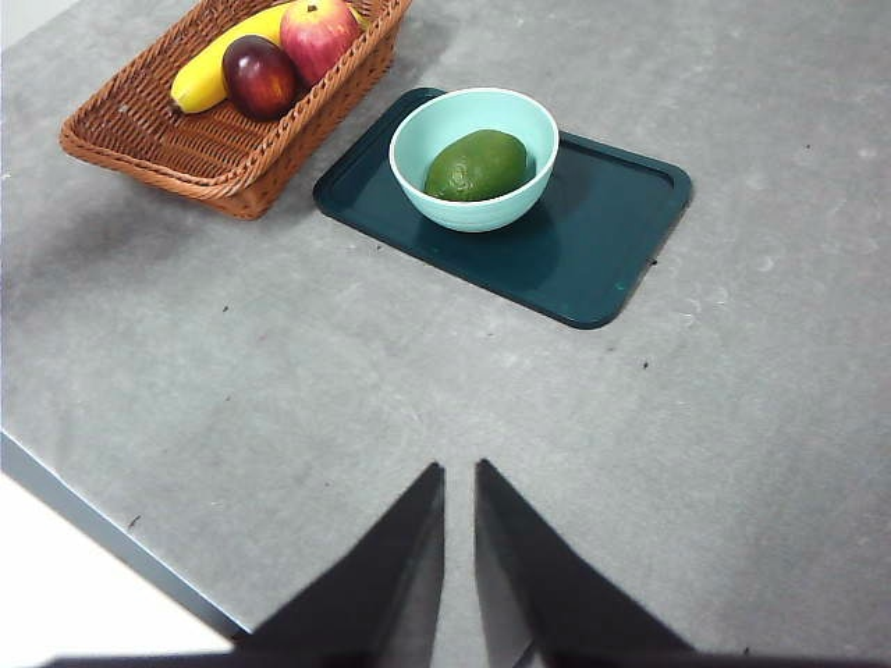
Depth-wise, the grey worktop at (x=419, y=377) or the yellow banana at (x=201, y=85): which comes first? the grey worktop
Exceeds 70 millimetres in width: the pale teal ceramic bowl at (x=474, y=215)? yes
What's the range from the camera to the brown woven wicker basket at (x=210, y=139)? around 554 millimetres
